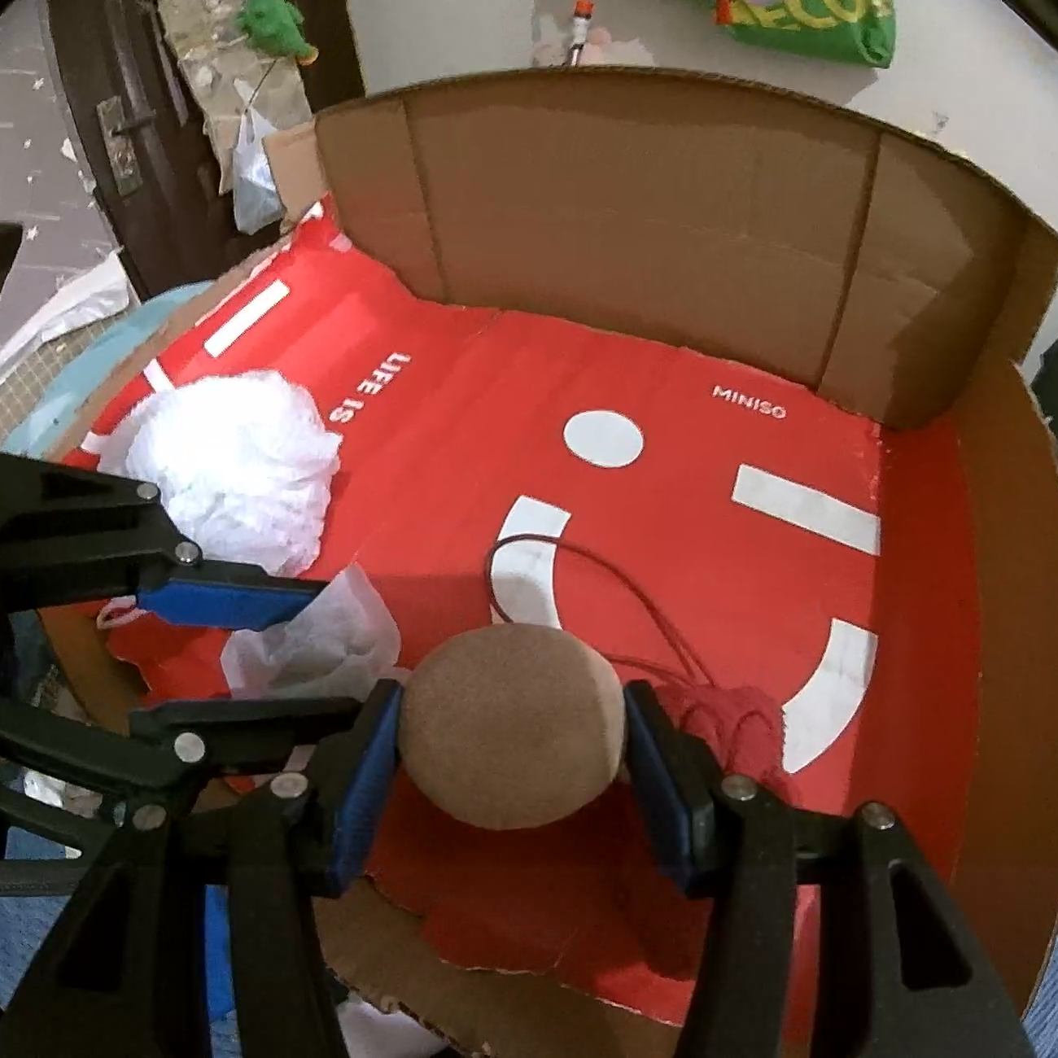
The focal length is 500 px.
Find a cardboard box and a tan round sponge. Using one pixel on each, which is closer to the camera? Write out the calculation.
Cardboard box: pixel (790, 237), depth ≈ 14.5 cm
Tan round sponge: pixel (514, 714), depth ≈ 10.6 cm
Comparison: 10.6 < 14.5
Closer: tan round sponge
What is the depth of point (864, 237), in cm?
12.4
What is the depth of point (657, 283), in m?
0.20
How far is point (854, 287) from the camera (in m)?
0.14
